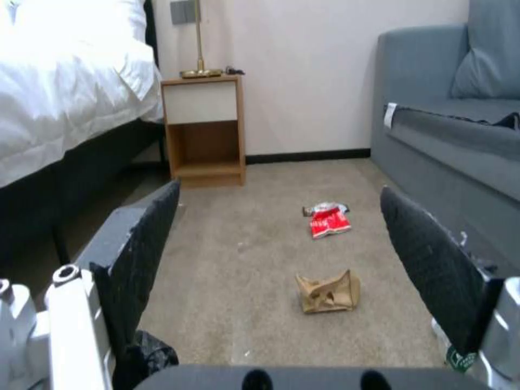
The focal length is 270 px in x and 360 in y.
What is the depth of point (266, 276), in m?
0.853
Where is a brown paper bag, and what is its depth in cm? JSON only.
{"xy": [333, 294], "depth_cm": 71.8}
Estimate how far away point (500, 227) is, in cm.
72.7
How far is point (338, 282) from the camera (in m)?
0.708
